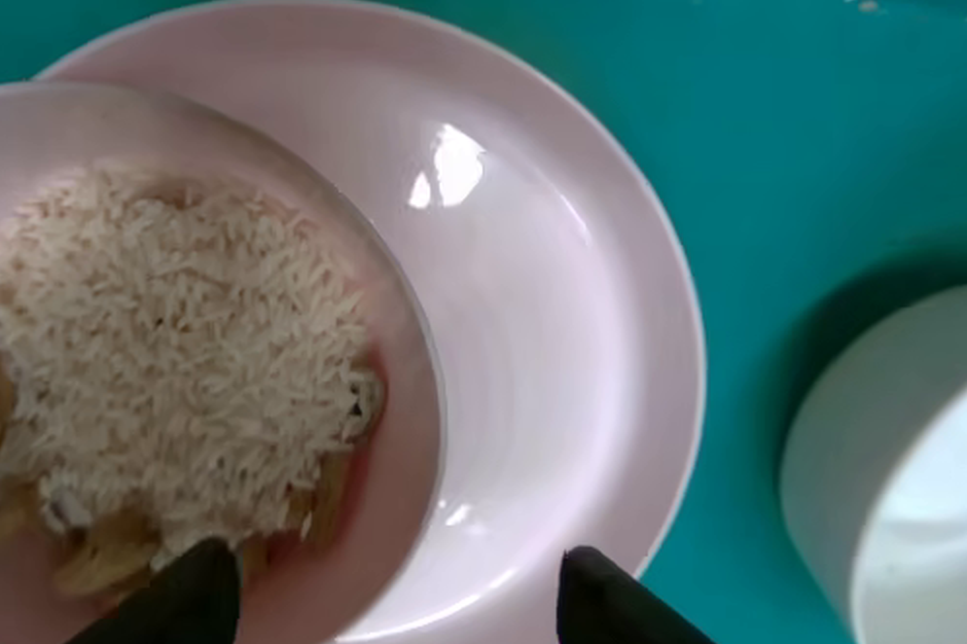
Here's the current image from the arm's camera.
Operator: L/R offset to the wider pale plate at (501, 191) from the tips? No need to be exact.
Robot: Right: 1 inch
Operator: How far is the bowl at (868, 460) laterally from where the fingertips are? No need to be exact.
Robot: Right: 4 inches
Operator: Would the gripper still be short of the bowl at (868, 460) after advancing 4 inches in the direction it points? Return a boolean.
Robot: False
